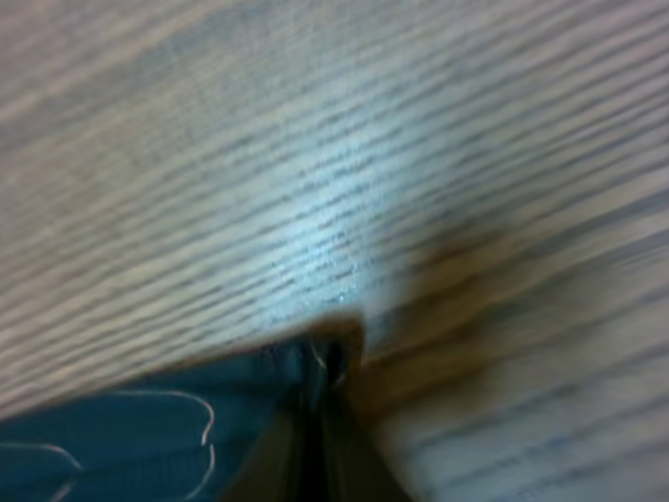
The 3D distance between the point at (580, 62) and the point at (152, 472) comes to 5.9 inches.
In the real scene, the point at (464, 85) and the point at (434, 339) are separated by 2.4 inches, point to point.
The point at (464, 85) lies at roughly 4.2 inches from the camera.
